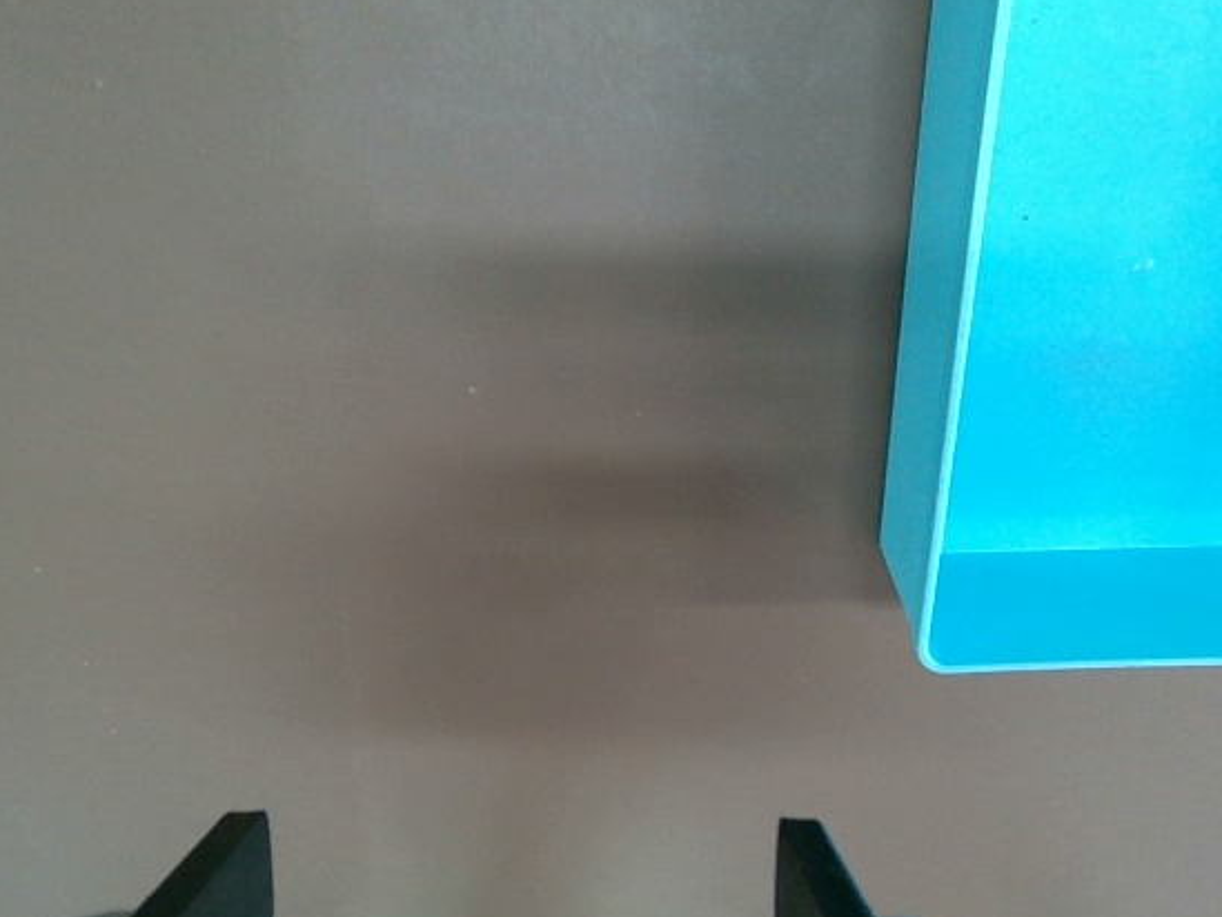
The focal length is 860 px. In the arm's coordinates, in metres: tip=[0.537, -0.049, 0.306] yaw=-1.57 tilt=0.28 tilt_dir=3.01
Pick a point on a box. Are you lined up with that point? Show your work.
Box: pixel (940, 390)
Going straight down, the gripper lands at: (582, 411)
Offset right in the image ≈ 0.151 m
Offset up in the image ≈ 0.031 m
Image right, in the arm's axes = (cos(yaw), sin(yaw)) = (cos(-1.57), sin(-1.57)) = (0.001, -1.000)
Image up, in the arm's axes = (-sin(yaw), cos(yaw)) = (1.000, 0.001)
Move = offset right · image right + offset up · image up = 0.151 · (0.001, -1.000) + 0.031 · (1.000, 0.001) = (0.031, -0.151) m
New position = tip + move = (0.537, -0.049) + (0.031, -0.151) = (0.568, -0.200) m
Distance to move = √(0.031² + (-0.151)²) = 0.154 m
Lined up (within 0.02 m)? 0.154 ≥ 0.02, so no
